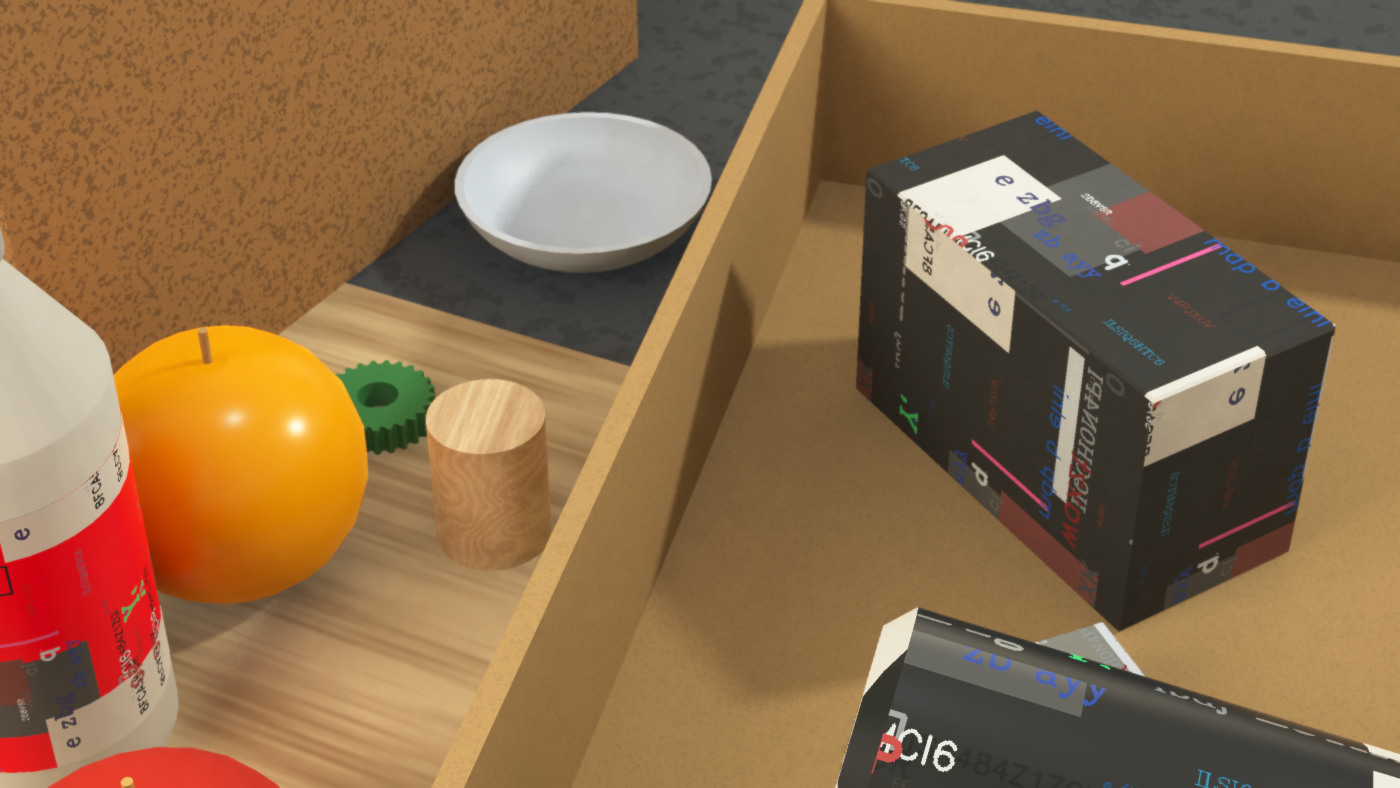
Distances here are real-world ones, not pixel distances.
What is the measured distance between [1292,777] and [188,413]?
11.56 inches

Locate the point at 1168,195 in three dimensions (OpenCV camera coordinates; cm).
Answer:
(15.6, -6.6, 77.1)

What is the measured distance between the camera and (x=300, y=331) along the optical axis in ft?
2.432

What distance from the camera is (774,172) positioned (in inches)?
28.30

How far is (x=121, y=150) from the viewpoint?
64.7cm

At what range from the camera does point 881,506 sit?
669mm

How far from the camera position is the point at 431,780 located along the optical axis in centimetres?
59.1

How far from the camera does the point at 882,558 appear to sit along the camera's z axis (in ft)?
2.139

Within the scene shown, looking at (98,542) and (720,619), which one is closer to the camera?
(98,542)

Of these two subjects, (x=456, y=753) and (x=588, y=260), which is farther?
(x=588, y=260)

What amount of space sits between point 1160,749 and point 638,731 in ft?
0.563

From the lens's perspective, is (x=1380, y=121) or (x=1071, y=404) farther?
(x=1380, y=121)

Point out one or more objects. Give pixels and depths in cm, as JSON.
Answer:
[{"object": "box", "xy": [1088, 364], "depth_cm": 59.7}, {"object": "cylinder", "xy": [489, 474], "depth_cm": 63.1}]

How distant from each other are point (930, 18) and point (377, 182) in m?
0.188

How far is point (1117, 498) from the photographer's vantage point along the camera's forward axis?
1.989ft

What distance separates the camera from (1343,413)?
70.2 centimetres

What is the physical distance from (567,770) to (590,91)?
0.345 meters

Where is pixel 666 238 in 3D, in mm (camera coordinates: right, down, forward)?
(-11, -50, 749)
